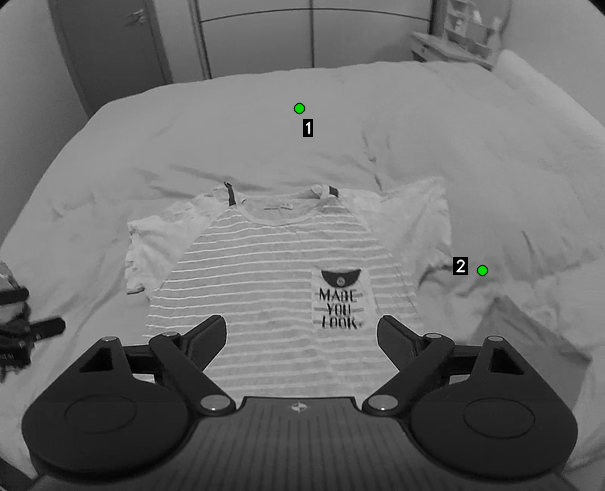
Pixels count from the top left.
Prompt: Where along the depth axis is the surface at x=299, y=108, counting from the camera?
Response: 77.0 centimeters

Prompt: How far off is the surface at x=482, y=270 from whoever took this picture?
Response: 42.6 centimeters

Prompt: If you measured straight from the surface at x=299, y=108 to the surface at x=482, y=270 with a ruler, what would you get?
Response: 66.9 centimeters

